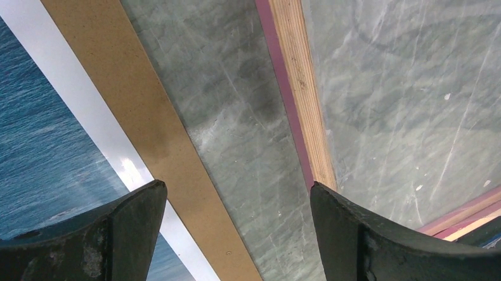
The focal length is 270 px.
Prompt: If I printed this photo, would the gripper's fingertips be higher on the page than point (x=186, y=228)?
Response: yes

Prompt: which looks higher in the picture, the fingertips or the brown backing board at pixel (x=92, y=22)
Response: the brown backing board at pixel (x=92, y=22)

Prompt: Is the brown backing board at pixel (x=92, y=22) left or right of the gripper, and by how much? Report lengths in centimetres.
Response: 6.5 to the left

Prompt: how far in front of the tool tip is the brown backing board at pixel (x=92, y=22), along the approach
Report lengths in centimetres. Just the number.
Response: 4.2

